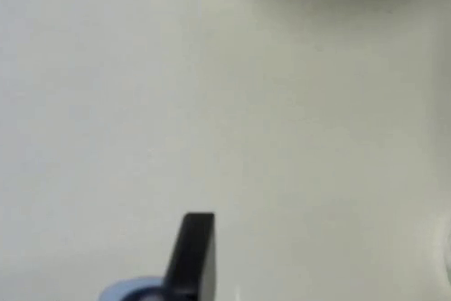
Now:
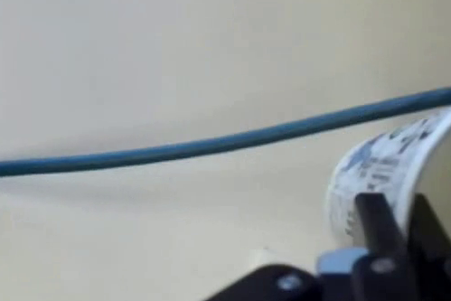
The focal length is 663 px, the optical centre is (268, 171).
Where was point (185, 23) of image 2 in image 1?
out of view
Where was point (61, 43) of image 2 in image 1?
out of view
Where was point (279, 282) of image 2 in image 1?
on the gripper
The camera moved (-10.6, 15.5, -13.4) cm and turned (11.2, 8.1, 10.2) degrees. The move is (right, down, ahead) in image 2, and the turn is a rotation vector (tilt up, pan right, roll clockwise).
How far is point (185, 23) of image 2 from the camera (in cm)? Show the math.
Same point in image 1: out of view, so can't triangulate
Depth ≈ 39.8 cm
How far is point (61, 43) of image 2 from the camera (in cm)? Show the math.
Same point in image 1: out of view, so can't triangulate
Depth ≈ 38.1 cm
